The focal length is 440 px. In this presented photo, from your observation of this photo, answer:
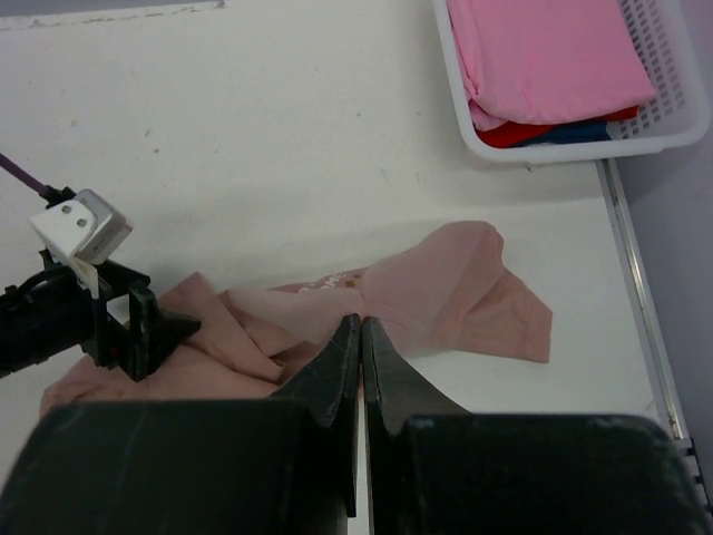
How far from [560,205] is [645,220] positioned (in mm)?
115

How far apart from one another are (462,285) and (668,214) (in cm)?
27.0

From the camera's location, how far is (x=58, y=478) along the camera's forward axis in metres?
0.031

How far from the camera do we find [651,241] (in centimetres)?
53.6

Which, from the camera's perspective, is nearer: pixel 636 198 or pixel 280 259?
pixel 280 259

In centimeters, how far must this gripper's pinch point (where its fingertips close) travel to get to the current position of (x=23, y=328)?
30.3

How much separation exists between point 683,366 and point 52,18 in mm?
888

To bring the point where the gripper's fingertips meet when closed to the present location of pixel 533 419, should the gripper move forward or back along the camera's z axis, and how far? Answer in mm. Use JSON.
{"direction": "back", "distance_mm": 116}

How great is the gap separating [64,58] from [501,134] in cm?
55.0

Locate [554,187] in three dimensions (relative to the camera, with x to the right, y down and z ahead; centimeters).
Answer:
(23.0, -10.6, 53.2)

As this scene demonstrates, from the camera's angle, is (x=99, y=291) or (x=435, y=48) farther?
(x=435, y=48)

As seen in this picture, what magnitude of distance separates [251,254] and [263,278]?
0.031 metres

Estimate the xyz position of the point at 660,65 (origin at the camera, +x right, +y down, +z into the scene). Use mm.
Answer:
(330, -234, 484)

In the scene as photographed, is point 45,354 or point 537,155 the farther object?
point 537,155

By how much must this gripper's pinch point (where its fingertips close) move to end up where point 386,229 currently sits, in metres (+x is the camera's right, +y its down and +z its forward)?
(0.025, -0.071, 0.363)

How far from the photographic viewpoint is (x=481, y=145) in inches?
16.69

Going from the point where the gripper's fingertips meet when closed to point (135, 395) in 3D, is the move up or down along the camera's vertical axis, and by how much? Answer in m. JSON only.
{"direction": "down", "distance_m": 0.104}

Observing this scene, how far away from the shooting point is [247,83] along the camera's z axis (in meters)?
0.547

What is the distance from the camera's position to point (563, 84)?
490 mm

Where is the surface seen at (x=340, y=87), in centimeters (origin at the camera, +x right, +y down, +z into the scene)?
(-3.2, -23.5, 55.0)

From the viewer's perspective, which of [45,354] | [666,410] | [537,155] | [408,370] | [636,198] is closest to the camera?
[408,370]

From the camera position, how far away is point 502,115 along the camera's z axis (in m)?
0.475

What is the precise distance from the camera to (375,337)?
12.4 centimetres

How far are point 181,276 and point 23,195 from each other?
21.4 centimetres

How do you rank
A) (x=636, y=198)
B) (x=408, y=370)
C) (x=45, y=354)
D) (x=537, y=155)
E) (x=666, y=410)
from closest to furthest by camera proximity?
1. (x=408, y=370)
2. (x=45, y=354)
3. (x=537, y=155)
4. (x=666, y=410)
5. (x=636, y=198)

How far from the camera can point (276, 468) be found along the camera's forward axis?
3.4 centimetres

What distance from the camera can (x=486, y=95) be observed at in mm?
450
